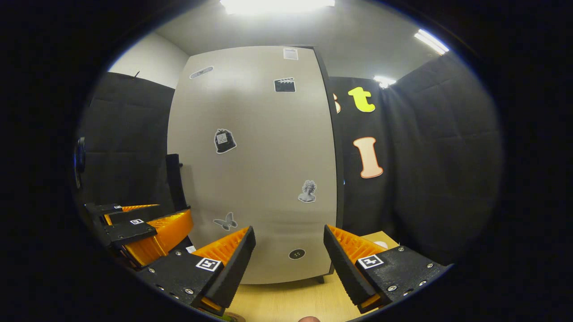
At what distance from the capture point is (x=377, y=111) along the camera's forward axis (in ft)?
2.90

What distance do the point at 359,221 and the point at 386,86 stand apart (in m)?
1.28

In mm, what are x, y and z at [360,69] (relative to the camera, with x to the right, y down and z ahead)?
(716, -1055, 950)

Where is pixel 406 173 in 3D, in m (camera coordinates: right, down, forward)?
(0.802, 0.070, 0.702)

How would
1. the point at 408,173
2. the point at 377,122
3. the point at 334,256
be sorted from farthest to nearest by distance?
the point at 377,122, the point at 408,173, the point at 334,256

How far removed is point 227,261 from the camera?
0.07m

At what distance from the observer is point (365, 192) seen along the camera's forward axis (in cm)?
80.1

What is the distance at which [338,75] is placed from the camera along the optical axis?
0.96 metres

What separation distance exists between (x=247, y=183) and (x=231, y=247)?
124 mm

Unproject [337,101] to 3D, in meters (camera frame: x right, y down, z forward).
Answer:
(0.386, -0.546, 0.938)

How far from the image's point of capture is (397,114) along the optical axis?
2.512 feet

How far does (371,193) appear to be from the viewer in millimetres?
796

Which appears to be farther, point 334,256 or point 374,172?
point 374,172

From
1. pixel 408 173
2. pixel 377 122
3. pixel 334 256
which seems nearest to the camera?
pixel 334 256

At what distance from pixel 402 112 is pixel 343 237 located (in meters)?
1.13

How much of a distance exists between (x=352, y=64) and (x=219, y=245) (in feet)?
5.46

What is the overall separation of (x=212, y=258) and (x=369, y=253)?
11.9cm

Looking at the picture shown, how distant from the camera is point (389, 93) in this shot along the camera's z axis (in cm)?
81.8

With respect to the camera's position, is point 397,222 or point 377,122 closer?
point 397,222

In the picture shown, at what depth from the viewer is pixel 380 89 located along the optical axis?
0.90 m

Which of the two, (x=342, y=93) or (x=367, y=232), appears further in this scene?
(x=342, y=93)

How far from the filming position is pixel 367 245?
8.7 centimetres

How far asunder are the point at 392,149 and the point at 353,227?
0.68 m
